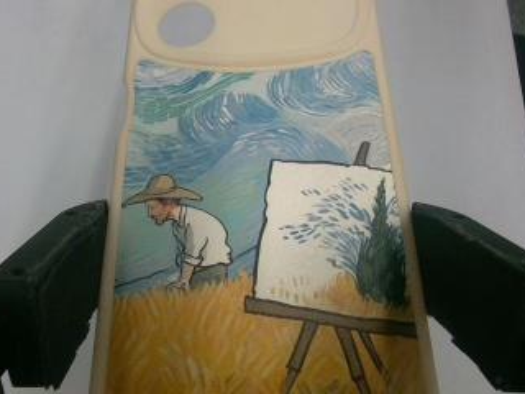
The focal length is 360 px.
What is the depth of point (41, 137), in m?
0.24
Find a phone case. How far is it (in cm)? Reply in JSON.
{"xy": [261, 294], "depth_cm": 7.5}
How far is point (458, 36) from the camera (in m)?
0.26
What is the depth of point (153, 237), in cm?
7.9
